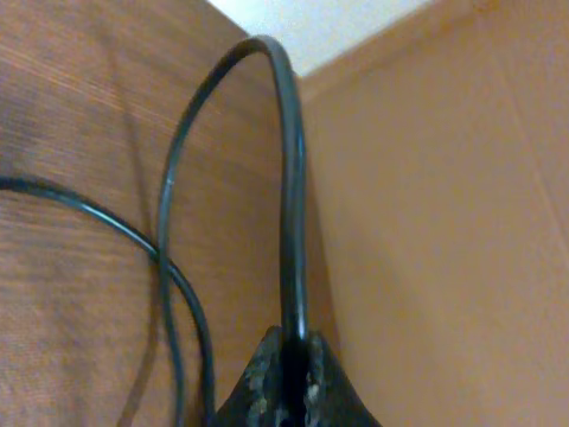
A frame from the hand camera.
Operator: I need to know which of pixel (432, 211) and pixel (61, 90) is farther from the camera.
a: pixel (61, 90)
b: pixel (432, 211)
Robot: b
Operator: What's the depth to pixel (291, 343)?
a: 57mm
b: 83mm
c: 121mm
Robot: b
Operator: What distance separates pixel (458, 397) from the camera?
a: 532mm
b: 71mm
c: 273mm
d: 140mm
Robot: c
Operator: distance from camera to pixel (270, 25)?
a: 123mm
b: 213mm
c: 644mm
d: 371mm
Robot: d
Operator: Quick one: pixel (125, 198) or pixel (369, 363), which is farther out from the camera?
a: pixel (125, 198)
b: pixel (369, 363)
Robot: b
Operator: how far is it pixel (458, 397) to pixel (432, 211)
a: 83mm
b: 140mm
c: 400mm
d: 237mm
Robot: b
